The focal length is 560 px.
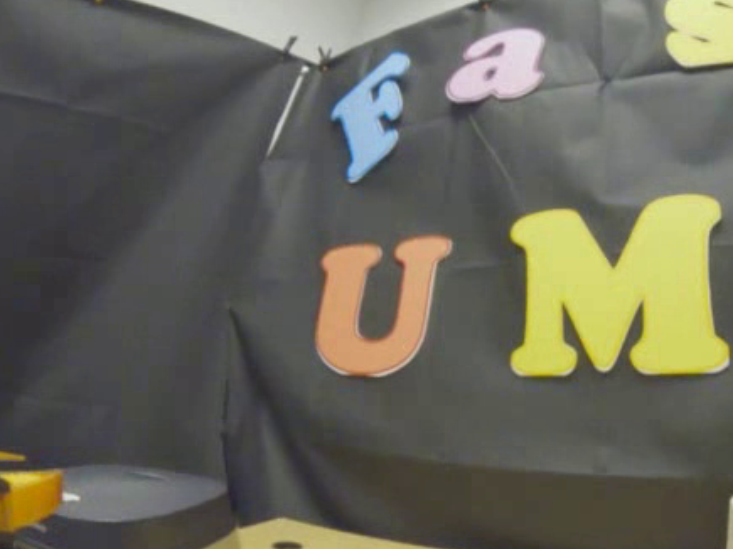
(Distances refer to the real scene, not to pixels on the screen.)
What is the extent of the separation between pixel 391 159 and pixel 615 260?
0.613 meters

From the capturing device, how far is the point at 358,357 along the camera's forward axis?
1.085 m

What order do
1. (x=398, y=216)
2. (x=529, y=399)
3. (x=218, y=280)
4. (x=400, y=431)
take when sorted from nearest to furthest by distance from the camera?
(x=529, y=399), (x=400, y=431), (x=398, y=216), (x=218, y=280)

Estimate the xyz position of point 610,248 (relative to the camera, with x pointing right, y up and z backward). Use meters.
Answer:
(0.370, 0.055, -0.797)

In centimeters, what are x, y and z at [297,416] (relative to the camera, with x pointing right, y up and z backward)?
(-15.7, -32.6, -114.3)

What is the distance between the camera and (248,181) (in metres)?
1.452

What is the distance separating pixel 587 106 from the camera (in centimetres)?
92.5

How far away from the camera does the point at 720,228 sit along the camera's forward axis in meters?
0.682

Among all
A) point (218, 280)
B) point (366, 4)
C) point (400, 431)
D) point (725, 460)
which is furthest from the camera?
point (366, 4)

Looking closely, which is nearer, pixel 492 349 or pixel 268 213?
pixel 492 349

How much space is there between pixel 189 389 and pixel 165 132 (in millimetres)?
711

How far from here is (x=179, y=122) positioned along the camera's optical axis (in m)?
1.359

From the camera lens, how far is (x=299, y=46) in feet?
5.456

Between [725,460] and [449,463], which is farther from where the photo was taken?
[449,463]

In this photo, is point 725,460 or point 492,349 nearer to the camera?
point 725,460

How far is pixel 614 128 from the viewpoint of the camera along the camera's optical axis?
87.0 centimetres

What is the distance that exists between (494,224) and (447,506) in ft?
1.855

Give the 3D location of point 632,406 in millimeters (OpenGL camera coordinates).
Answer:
(373, -209, -699)

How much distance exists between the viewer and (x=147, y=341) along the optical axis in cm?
119.5

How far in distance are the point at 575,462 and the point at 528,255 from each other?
0.392m

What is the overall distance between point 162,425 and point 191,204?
58.3 cm

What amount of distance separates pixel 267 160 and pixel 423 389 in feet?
2.912

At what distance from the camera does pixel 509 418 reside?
0.829m
